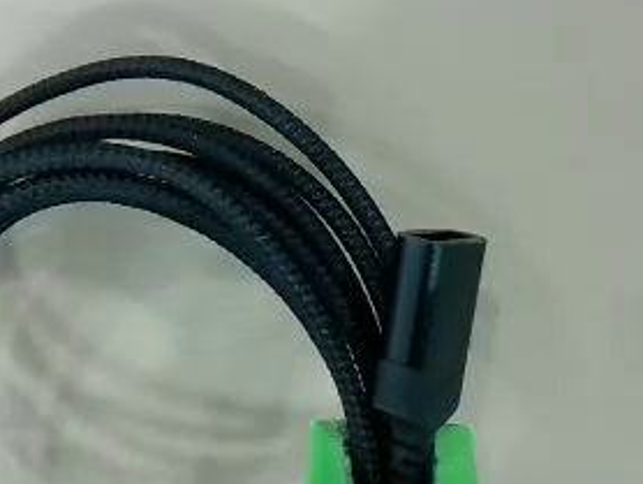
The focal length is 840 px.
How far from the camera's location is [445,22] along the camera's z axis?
0.16 meters

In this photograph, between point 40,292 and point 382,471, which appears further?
point 40,292

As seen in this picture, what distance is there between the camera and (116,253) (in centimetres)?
18.7

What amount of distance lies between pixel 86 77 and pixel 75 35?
11 millimetres

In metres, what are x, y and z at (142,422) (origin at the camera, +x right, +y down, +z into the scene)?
(-0.045, 0.045, 0.202)

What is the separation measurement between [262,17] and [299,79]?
15 mm

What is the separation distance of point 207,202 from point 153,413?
0.264 feet

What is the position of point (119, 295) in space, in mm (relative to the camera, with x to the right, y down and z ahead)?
(-47, 12, 191)

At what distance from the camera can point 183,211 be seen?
0.470 feet

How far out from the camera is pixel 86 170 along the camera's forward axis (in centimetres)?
14.4

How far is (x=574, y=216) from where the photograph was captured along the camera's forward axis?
172 millimetres

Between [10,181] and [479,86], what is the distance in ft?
0.31

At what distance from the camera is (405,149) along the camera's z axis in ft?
0.56

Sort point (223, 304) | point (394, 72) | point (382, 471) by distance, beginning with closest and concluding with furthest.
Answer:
point (382, 471) < point (394, 72) < point (223, 304)

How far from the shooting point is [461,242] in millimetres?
131

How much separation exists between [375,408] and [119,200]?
0.06 meters

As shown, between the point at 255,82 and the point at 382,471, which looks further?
the point at 255,82

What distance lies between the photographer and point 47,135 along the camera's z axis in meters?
0.15

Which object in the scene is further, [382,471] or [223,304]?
[223,304]

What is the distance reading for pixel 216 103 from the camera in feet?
0.56

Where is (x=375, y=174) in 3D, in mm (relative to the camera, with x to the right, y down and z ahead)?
(11, -14, 174)

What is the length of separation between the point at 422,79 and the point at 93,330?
3.80 inches

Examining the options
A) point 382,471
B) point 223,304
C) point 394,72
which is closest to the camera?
point 382,471
